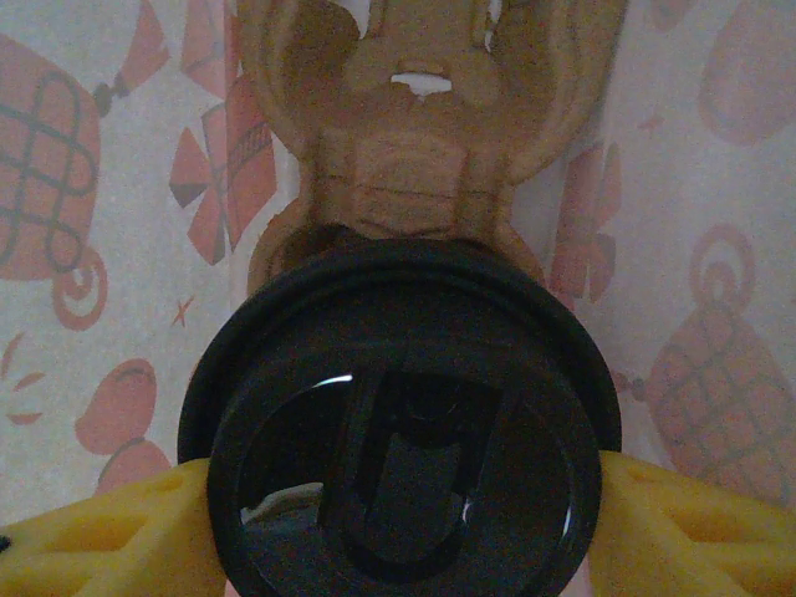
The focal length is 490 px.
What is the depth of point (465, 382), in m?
0.07
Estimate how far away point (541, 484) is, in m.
0.08
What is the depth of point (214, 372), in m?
0.08
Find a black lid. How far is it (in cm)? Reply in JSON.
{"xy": [402, 411], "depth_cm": 7.2}
